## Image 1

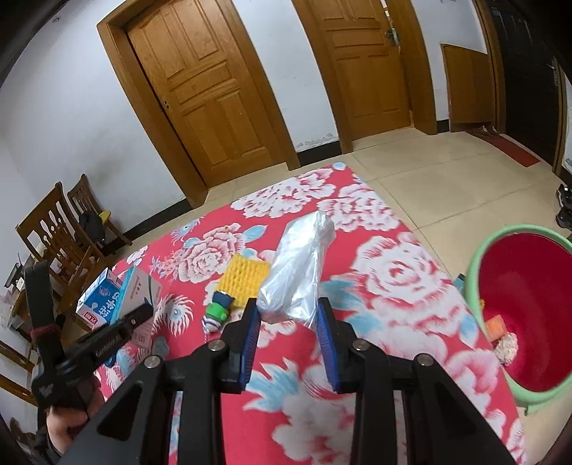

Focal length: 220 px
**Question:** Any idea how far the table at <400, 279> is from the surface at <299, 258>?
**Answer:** Around 0.114 m.

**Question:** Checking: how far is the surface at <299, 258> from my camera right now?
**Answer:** Estimated at 0.129 m.

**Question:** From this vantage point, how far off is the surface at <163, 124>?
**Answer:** The surface at <163, 124> sits about 1.368 m away.

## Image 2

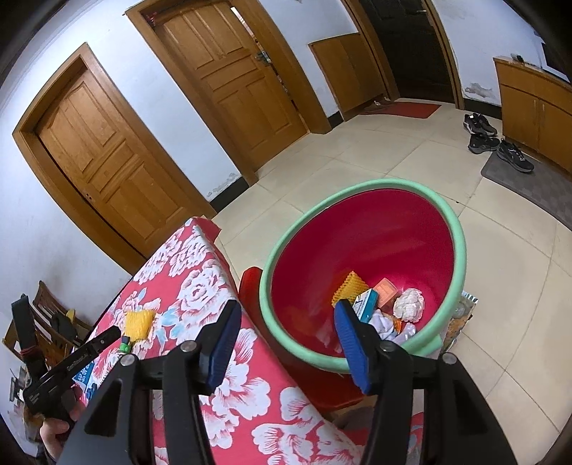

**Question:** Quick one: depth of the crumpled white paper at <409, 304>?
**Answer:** Approximately 0.341 m.

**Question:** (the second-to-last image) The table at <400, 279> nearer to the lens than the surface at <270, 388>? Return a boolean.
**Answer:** False

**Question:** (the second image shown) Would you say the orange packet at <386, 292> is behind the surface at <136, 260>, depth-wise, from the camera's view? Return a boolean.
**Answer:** False

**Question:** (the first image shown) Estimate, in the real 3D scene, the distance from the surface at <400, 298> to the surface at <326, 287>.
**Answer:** roughly 0.071 m

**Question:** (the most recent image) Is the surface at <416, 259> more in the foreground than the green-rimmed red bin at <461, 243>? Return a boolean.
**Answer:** False

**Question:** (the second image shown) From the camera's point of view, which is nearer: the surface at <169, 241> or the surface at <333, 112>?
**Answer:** The surface at <169, 241>, by the look of it.

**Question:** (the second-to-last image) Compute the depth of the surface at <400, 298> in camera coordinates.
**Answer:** I'd estimate 0.171 m.

